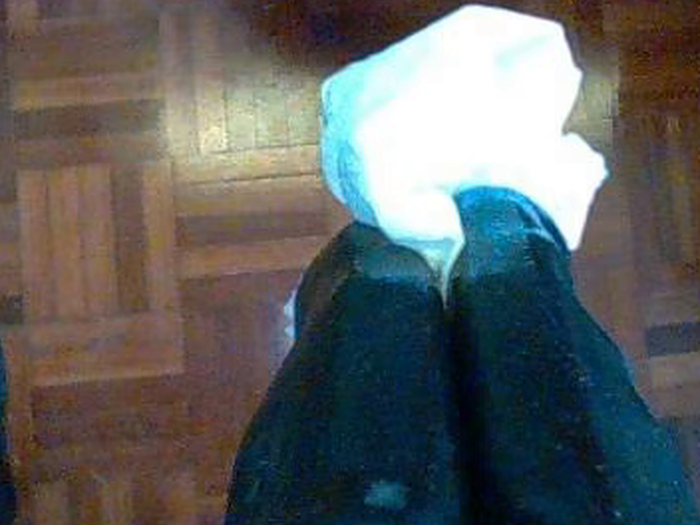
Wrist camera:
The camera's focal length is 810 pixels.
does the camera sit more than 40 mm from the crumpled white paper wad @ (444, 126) Yep
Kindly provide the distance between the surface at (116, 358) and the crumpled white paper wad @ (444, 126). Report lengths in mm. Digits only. 613
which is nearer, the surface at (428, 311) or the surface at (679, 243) surface at (428, 311)
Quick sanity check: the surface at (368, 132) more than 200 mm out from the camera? Nope
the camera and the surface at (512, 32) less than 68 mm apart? Nope
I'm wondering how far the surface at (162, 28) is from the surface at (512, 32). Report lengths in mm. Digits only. 616
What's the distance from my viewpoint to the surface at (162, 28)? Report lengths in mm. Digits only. 660
